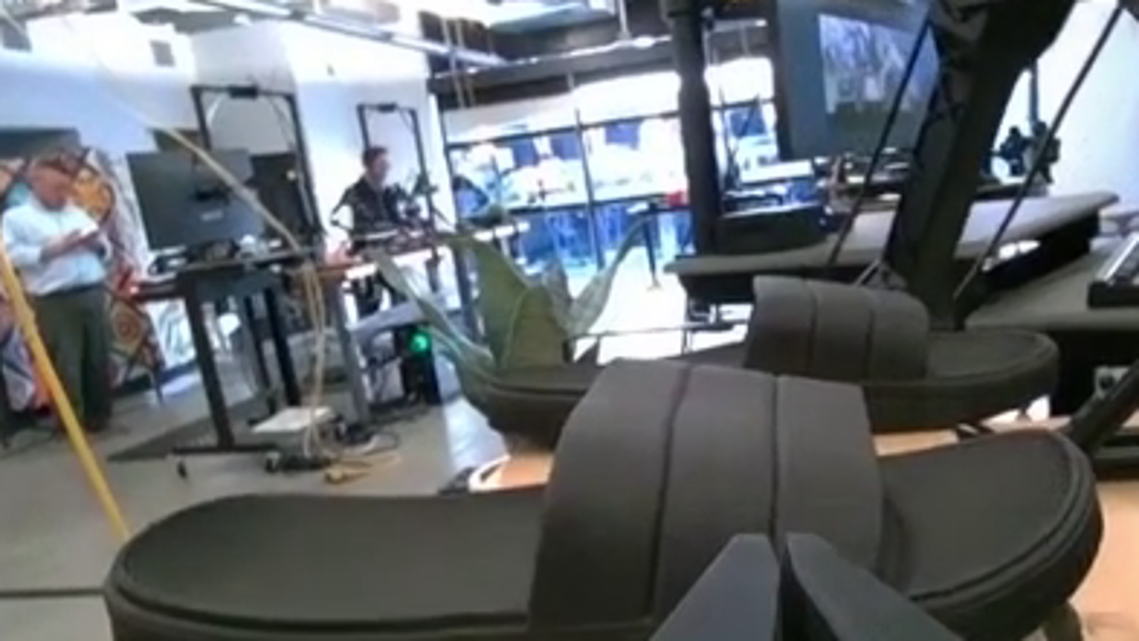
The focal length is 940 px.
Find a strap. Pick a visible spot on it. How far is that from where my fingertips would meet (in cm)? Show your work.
Where the fingertips would meet: at (769, 564), depth ≈ 11.0 cm
Strap: at (711, 453), depth ≈ 21.4 cm
Forward = object depth − fingertip depth = 21.4 − 11.0 = 10.4 cm
Right of the fingertips ≈ -0.4 cm
Down from the fingertips ≈ -0.7 cm
Straight-line distance = √(forward² + right² + down²) = √(10.4² + (-0.4)² + (-0.7)²) = 10.4 cm
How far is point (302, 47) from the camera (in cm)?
509.7
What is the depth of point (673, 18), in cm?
125.5
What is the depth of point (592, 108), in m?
4.968
